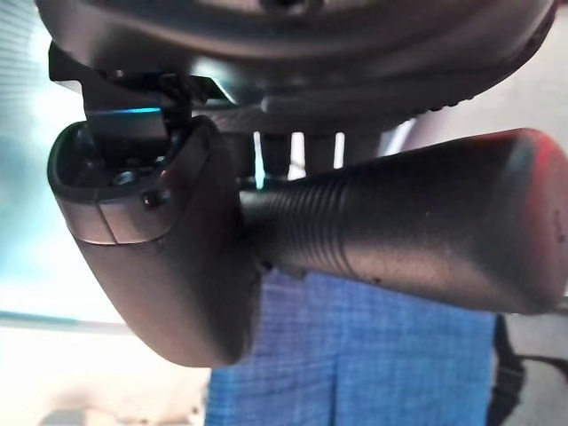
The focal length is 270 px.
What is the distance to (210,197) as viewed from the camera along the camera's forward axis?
0.216 feet

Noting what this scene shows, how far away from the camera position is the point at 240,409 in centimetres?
15.3

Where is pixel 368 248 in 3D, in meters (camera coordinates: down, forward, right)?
(0.006, 0.064, 0.020)

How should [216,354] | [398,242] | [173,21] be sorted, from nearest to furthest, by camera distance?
[173,21]
[398,242]
[216,354]

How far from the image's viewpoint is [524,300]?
54 mm

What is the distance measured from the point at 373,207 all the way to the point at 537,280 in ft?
0.111

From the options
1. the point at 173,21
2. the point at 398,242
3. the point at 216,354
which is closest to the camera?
the point at 173,21

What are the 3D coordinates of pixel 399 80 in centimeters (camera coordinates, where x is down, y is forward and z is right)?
(-2.8, 5.3, 2.3)

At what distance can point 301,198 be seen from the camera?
7.7cm

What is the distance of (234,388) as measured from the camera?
0.503ft

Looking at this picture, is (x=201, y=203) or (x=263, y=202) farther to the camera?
(x=263, y=202)

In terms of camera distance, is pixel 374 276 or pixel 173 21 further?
pixel 374 276

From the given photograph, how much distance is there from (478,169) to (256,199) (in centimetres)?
6.1

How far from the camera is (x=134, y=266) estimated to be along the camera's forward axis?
6.2cm

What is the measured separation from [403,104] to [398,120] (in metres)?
0.013

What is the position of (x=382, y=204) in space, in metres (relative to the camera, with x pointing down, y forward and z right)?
(-0.004, 0.061, 0.023)

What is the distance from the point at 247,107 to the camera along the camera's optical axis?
6.8 centimetres

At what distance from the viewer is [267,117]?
0.076 metres

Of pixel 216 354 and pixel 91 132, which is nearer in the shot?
pixel 91 132

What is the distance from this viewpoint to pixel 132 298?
6.8cm

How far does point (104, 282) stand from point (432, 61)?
8.5cm

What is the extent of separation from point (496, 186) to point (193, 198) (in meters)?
0.061

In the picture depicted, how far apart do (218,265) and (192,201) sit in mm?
20
